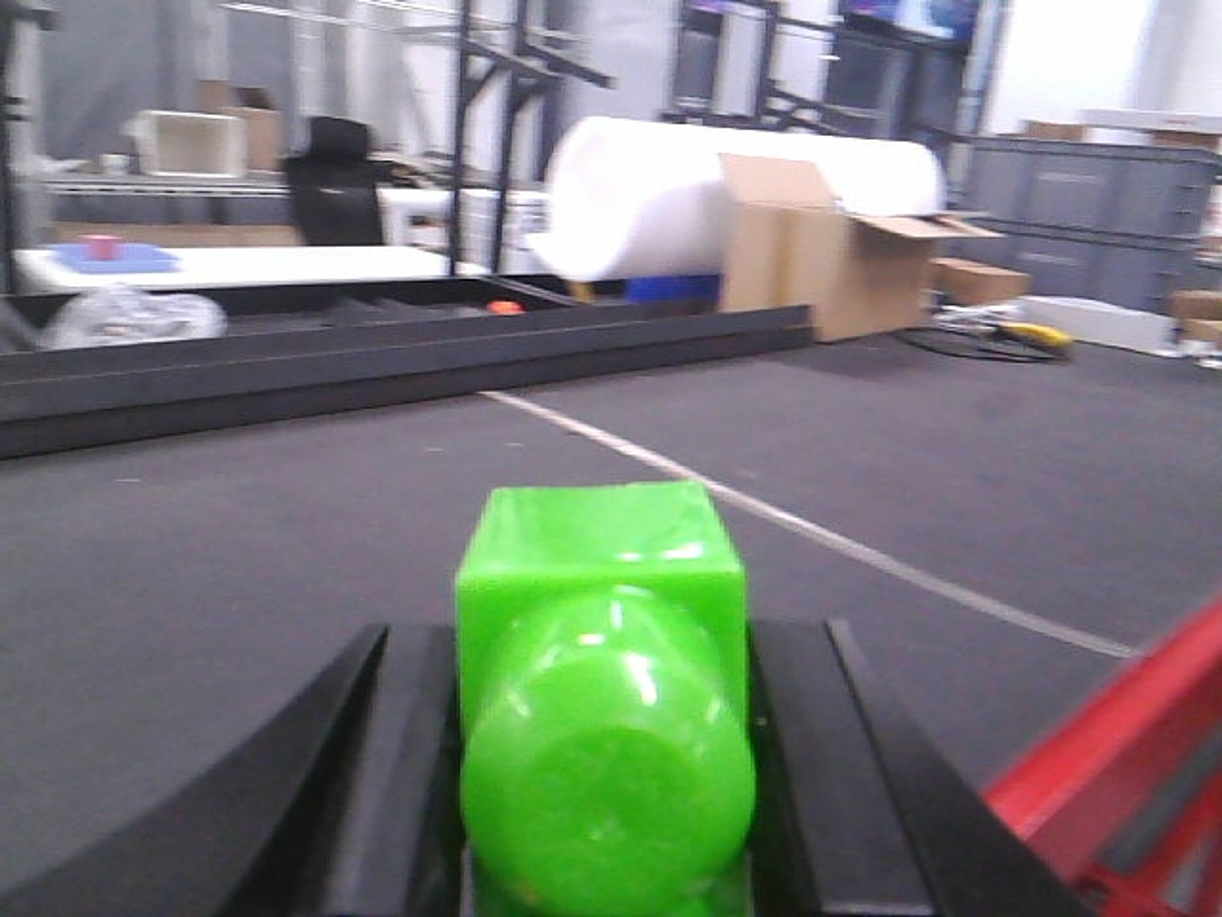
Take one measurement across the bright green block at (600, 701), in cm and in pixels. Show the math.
Actual size ≈ 3.2 cm
Opposite edges: (460, 705), (749, 698)
Size in pixels = √((749 − 460)² + (705 − 698)²) = 289 px
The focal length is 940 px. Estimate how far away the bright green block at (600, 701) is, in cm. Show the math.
Distance from the camera = focal length × actual size / size in pixels = 940 × 3.2 / 289 = 10.4 cm
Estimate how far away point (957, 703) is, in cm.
67.0
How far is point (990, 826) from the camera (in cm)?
9.0
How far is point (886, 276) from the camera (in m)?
1.917
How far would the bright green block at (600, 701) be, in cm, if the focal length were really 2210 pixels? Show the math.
Distance from the camera = focal length × actual size / size in pixels = 2210 × 3.2 / 289 = 24.5 cm
